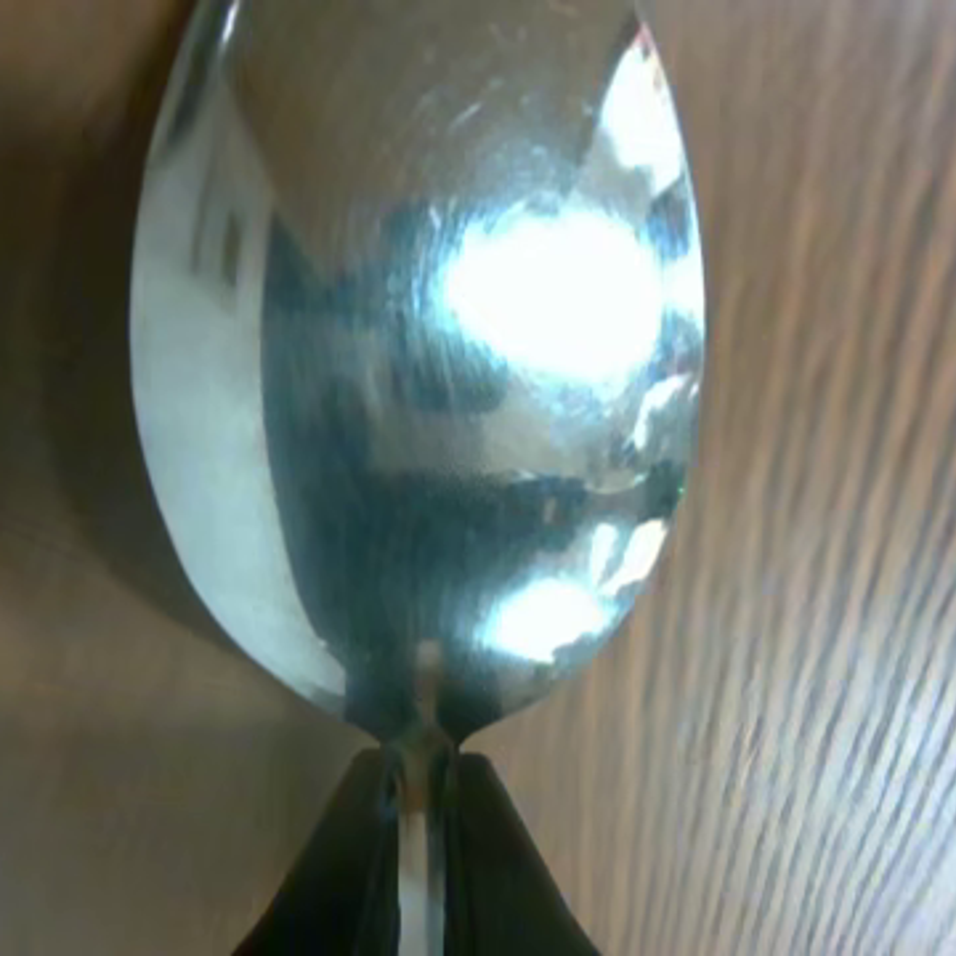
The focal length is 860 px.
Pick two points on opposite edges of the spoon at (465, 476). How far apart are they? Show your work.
True span ≈ 4.8 cm
Opposite edges: (152, 476), (683, 476)
Span in pixels = 683 − 152 = 531 px
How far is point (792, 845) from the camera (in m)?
0.12
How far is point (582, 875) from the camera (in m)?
0.12
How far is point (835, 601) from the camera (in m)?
0.10
